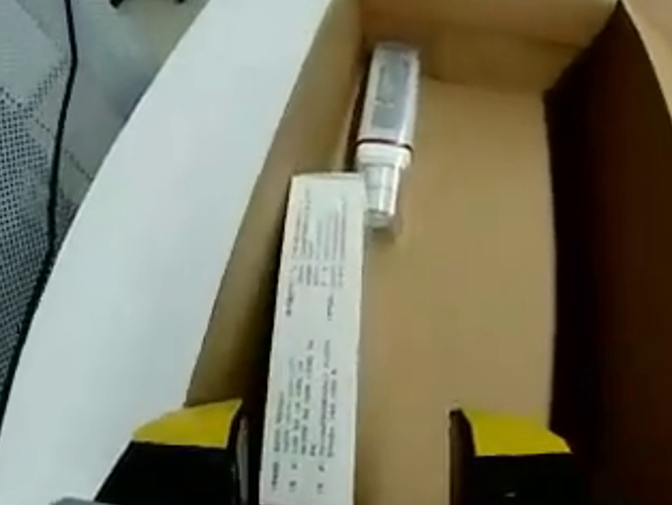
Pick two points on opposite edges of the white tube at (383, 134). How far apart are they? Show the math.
Actual size ≈ 2.7 cm
Opposite edges: (357, 132), (410, 138)
Size in the image = sqrt((410 - 357)^2 + (138 - 132)^2) = 53 px
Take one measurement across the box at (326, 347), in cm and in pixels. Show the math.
Actual size ≈ 2.4 cm
Opposite edges: (273, 346), (357, 349)
Size in the image = sqrt((357 - 273)^2 + (349 - 346)^2) = 84 px
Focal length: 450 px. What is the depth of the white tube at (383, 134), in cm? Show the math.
Distance from the camera = focal length * actual size / size in the image = 450 * 2.7 / 53 = 22.9 cm
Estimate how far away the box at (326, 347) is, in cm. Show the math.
Distance from the camera = focal length * actual size / size in the image = 450 * 2.4 / 84 = 12.9 cm
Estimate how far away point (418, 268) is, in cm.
21.5
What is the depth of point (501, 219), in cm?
22.8
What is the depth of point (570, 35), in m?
0.232
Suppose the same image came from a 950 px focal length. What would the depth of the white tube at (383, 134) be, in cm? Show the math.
Distance from the camera = focal length * actual size / size in the image = 950 * 2.7 / 53 = 48.4 cm
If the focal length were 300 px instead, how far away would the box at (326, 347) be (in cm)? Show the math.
Distance from the camera = focal length * actual size / size in the image = 300 * 2.4 / 84 = 8.6 cm
